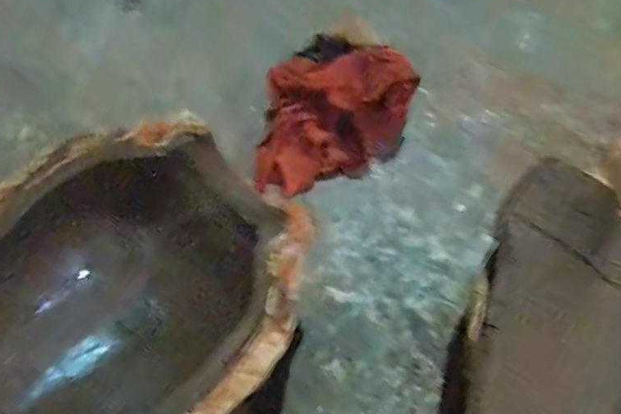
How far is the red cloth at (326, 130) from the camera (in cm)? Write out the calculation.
Endpoints: (267, 82), (419, 82)
Real span ~ 18.7 cm
Apparent span = 419 - 267 = 152 px
Focal length ~ 530 px
Distance = focal length * real span / apparent span = 530 * 18.7 / 152 = 65.2 cm
